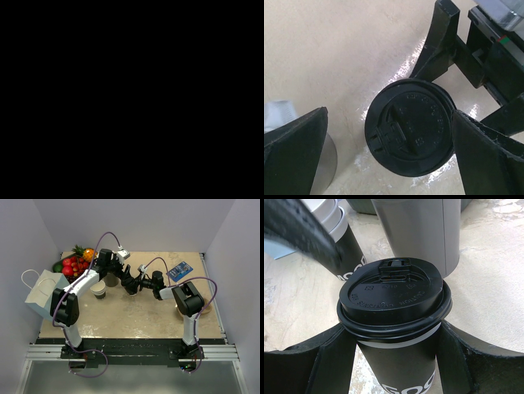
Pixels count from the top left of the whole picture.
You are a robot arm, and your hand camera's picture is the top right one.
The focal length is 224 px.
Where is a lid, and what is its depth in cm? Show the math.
Pixel: (408, 127)
Endpoints: (407, 176), (411, 79)
Size in the image = √((411 − 407)² + (176 − 79)²) = 97 px
Physical size ≈ 8.4 cm
Depth = focal length × physical size / size in the image = 224 × 8.4 / 97 = 19.4 cm
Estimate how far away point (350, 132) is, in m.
0.305
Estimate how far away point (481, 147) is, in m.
0.095
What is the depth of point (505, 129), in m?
0.165
